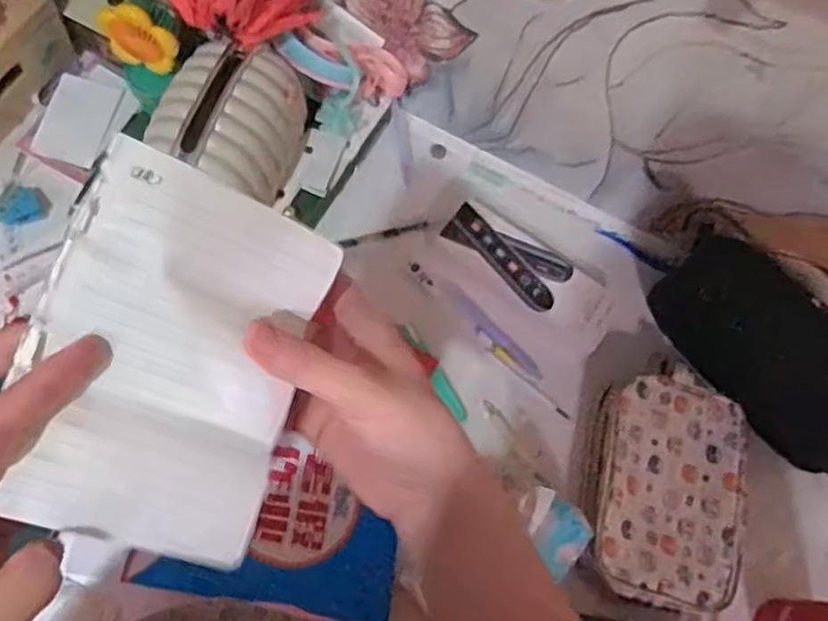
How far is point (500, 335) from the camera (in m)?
0.73
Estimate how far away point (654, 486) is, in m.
0.64
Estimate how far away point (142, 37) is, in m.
0.66
